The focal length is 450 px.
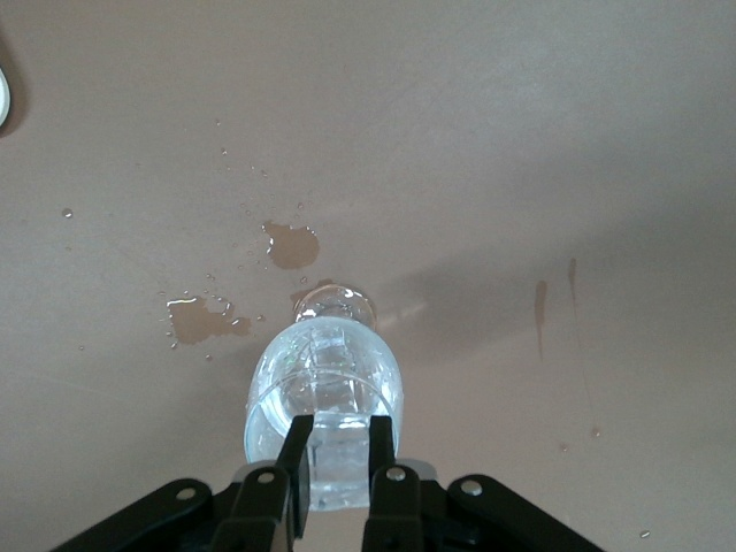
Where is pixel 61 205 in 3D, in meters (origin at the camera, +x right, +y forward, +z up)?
(-0.247, 0.352, 0.058)

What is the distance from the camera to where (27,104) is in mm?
340

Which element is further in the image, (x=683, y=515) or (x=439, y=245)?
(x=683, y=515)

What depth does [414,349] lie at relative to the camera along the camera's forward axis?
381mm

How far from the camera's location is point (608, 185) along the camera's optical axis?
367 mm

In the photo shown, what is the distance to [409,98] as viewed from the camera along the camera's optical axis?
35.1cm

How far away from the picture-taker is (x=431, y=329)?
1.243 feet

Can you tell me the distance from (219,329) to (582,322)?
0.31 metres

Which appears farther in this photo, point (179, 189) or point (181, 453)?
point (181, 453)

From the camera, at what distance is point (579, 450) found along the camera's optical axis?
1.314 ft

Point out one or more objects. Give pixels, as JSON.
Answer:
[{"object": "clear ice chunk", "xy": [342, 458]}]

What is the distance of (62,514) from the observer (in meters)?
0.39

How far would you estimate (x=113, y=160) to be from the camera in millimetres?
349

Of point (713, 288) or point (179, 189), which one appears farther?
point (713, 288)

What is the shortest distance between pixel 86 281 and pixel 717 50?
0.54 m

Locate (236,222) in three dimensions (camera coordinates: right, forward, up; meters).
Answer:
(-0.109, 0.360, 0.045)

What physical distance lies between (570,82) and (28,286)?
18.51 inches

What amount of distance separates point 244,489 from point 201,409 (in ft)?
0.98
